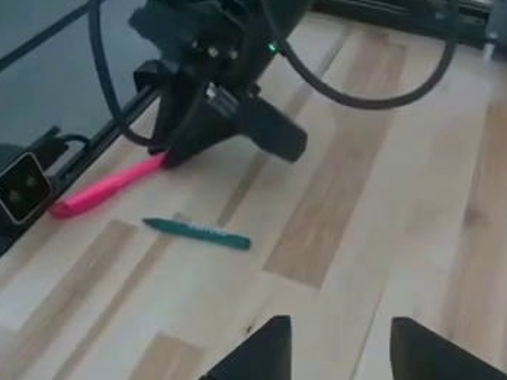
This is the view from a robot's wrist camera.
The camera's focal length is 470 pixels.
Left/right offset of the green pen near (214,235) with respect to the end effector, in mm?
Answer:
Left by 75 mm
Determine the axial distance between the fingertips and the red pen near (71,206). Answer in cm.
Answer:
27.0 cm
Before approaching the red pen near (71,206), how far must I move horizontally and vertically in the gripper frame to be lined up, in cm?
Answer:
Left by 19.1 cm, down by 4.1 cm
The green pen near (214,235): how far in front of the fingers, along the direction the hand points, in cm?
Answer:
25.4 cm
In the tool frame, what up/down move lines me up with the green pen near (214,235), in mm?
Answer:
Down by 60 mm
